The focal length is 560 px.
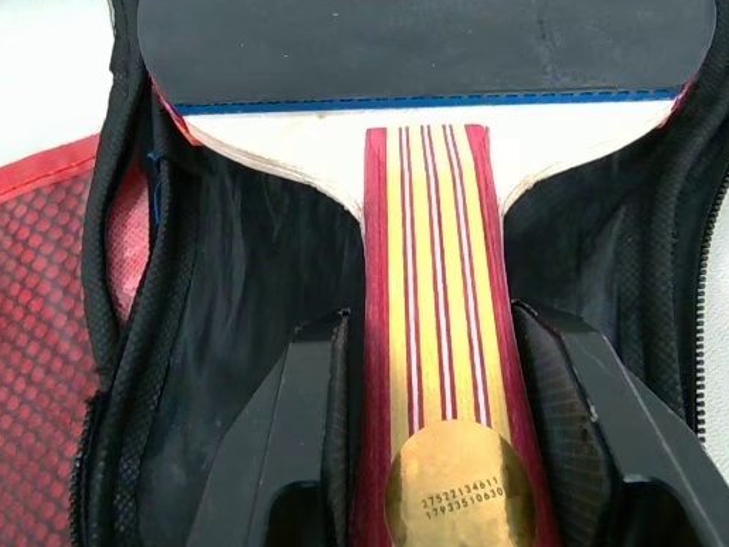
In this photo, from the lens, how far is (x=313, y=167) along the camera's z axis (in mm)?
112

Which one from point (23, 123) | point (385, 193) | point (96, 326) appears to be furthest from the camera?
point (23, 123)

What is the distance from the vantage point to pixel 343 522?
2.71 inches

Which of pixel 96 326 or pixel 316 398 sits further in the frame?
pixel 96 326

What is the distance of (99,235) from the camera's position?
5.68 inches

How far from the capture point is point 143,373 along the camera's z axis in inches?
5.08

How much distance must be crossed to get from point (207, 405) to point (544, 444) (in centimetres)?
7.8

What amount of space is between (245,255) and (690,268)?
0.341ft

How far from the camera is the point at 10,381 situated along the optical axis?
0.461 ft

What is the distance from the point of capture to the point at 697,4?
12.2 cm

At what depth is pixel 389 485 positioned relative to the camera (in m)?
0.075

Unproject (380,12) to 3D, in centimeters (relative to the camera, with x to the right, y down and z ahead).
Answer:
(0.4, -6.0, 12.7)

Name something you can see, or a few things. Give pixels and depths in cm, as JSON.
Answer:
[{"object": "table tennis paddle", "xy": [426, 21], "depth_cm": 12.5}, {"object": "open case", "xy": [637, 218], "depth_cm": 12.7}]

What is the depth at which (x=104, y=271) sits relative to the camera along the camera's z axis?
0.464ft

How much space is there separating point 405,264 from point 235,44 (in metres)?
0.071

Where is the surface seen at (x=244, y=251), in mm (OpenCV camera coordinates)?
(-30, -5, 140)

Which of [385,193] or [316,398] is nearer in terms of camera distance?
[316,398]

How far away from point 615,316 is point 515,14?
7.1cm
